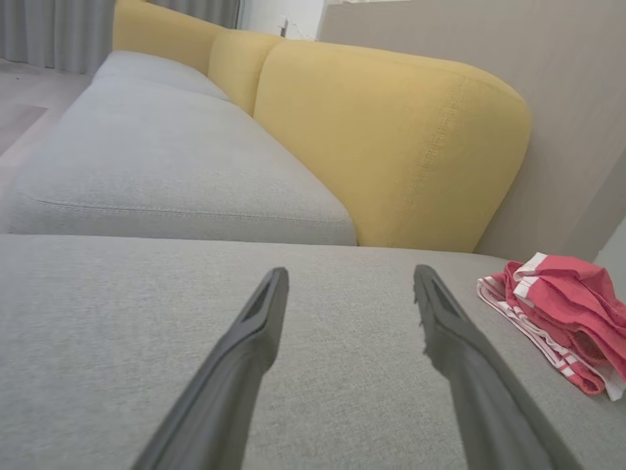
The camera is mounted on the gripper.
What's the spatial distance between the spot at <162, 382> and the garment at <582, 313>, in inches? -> 14.5in
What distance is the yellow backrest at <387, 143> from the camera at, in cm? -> 65.0cm
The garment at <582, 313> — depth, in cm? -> 28.3cm
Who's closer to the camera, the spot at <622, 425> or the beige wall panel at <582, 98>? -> The spot at <622, 425>
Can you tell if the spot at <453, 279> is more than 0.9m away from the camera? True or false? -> False
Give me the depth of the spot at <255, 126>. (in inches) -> 42.6in
